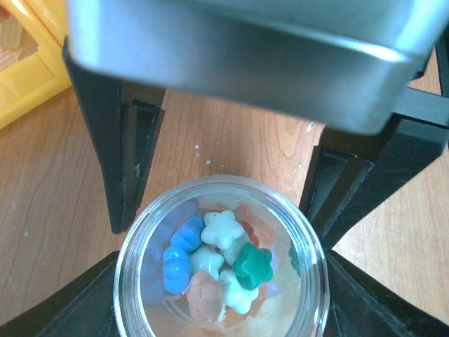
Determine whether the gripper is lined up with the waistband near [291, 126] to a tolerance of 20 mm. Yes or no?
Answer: I can't see the waistband here.
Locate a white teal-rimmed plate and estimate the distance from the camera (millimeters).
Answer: I can't tell, because I don't see any white teal-rimmed plate.
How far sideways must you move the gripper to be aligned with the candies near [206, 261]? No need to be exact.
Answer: From here, 9 mm left.
